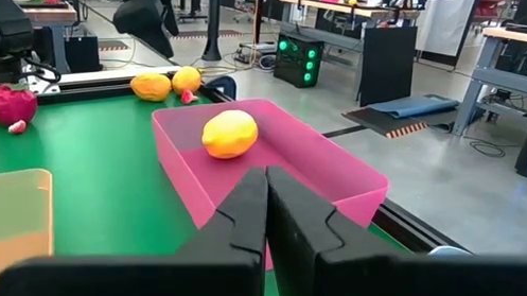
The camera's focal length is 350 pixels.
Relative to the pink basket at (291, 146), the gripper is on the left.
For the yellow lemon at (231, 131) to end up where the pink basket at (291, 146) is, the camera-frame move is 3.3 inches right, 0.9 inches down and 0.3 inches forward.
